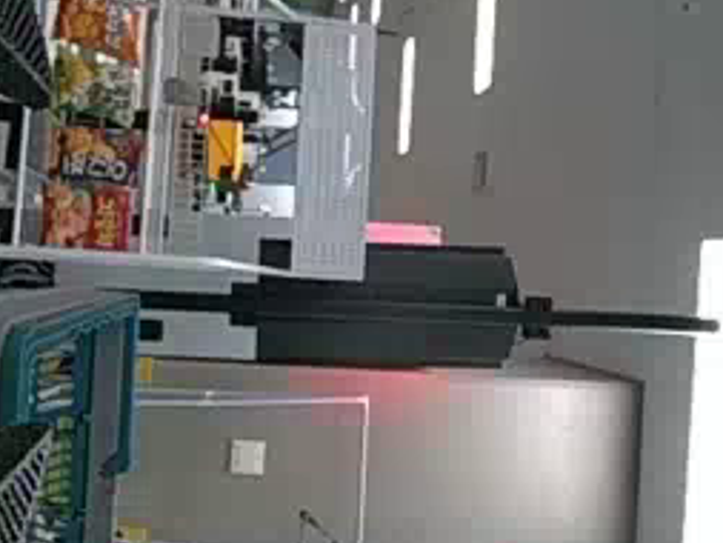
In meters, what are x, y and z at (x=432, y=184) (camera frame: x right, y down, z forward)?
(0.624, -0.783, 5.638)

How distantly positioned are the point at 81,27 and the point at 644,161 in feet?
7.571

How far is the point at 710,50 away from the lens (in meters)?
2.453

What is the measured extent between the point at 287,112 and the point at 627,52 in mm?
6100

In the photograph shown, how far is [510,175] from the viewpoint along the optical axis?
160.88 inches

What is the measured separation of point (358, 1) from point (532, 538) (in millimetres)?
6853

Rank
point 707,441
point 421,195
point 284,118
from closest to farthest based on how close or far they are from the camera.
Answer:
point 707,441
point 421,195
point 284,118

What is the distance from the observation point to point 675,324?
1.748 m

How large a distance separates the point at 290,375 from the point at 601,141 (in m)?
1.910

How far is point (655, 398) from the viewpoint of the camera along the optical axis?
2521 millimetres

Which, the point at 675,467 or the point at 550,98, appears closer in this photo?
the point at 675,467

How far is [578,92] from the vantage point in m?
3.349

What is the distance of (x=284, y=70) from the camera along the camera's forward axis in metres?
8.580

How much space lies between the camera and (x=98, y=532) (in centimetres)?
58.2

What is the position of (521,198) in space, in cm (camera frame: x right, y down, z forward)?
(96.6, -44.7, 389.4)

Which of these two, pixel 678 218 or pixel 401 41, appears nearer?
pixel 678 218

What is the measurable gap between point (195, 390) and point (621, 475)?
1708 mm

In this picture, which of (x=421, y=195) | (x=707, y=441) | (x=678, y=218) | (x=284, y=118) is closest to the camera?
(x=707, y=441)

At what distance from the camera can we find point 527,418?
2505 millimetres

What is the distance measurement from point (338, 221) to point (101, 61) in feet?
2.414

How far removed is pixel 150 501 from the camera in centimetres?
227.1

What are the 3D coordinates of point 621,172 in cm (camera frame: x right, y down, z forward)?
(116.3, -44.6, 290.5)

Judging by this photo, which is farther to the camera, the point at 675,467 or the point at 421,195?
the point at 421,195
